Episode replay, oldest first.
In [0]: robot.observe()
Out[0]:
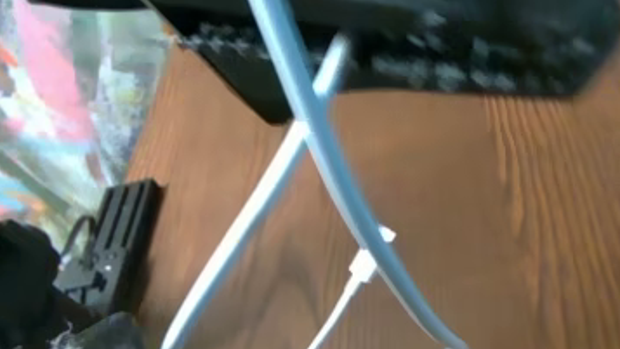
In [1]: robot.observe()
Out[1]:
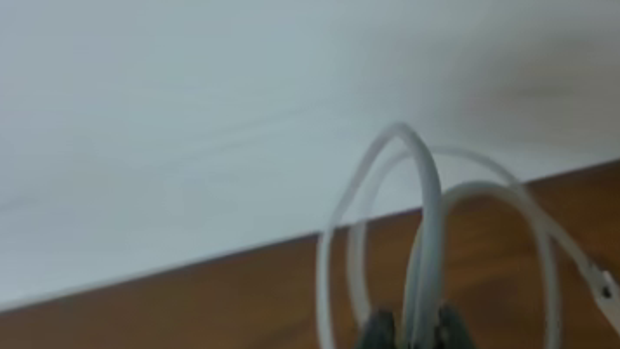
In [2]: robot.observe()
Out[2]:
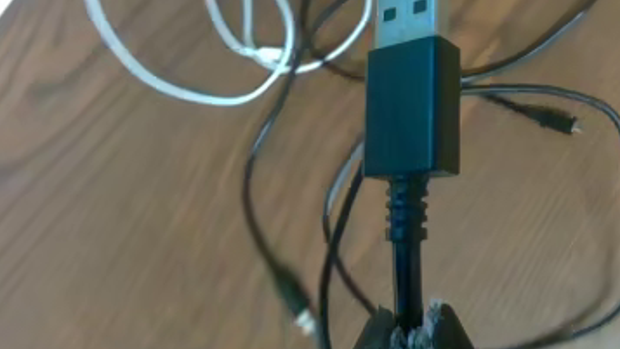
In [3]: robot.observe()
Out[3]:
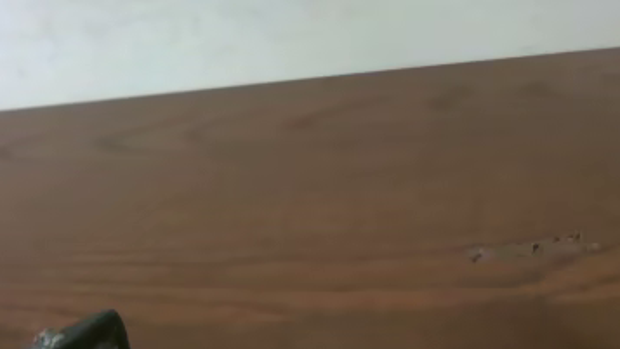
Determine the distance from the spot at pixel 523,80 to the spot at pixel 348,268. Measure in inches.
11.6 inches
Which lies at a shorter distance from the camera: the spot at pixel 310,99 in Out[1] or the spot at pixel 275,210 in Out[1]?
the spot at pixel 310,99 in Out[1]
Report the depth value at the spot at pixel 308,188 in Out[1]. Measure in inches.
15.5 inches
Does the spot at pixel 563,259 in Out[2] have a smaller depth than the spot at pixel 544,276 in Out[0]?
yes
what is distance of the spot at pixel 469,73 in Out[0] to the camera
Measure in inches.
3.1 inches
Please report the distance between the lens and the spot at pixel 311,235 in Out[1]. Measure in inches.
18.2 inches
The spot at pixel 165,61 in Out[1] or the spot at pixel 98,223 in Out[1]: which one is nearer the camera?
the spot at pixel 165,61 in Out[1]
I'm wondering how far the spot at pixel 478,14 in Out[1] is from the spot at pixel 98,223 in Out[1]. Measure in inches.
11.5 inches
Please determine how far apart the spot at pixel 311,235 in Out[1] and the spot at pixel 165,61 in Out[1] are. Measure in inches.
8.7 inches
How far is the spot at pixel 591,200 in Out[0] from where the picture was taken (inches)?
18.9 inches
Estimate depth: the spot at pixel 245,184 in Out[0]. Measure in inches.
26.0 inches
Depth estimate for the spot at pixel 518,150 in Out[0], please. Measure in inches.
21.6 inches
